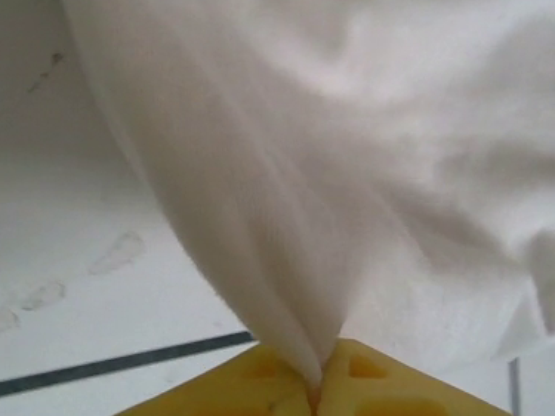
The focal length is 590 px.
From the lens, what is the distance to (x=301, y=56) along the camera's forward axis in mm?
178

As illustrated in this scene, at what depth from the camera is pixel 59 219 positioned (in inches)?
5.93

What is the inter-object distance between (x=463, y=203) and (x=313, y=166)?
6.0 centimetres

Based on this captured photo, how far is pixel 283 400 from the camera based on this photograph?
7.4 centimetres

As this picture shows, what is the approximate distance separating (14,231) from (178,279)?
0.045 meters

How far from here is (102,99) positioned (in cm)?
15.3

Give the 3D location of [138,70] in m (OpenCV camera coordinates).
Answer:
(-0.033, -0.033, 0.138)

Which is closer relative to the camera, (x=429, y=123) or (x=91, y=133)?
(x=91, y=133)

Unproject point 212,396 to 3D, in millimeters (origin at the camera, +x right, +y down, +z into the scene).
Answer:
(-8, 23, 75)

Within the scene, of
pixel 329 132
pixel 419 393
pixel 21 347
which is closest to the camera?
pixel 419 393

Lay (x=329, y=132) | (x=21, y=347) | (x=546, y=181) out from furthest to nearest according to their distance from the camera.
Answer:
(x=546, y=181)
(x=329, y=132)
(x=21, y=347)

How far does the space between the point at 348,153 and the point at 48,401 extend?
10.9 cm

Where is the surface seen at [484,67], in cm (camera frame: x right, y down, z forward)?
(7.7, -5.2, 21.1)

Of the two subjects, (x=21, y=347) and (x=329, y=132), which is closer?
(x=21, y=347)

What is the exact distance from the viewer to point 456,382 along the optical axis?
0.231 meters

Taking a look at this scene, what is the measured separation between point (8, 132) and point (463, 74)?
0.151 meters

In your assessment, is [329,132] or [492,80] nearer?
[329,132]

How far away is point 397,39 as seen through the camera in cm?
19.2

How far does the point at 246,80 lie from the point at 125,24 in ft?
0.128

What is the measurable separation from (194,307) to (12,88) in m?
0.076

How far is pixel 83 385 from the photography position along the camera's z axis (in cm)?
15.7

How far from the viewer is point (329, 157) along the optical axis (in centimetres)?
18.1

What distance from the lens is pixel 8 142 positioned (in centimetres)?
14.4
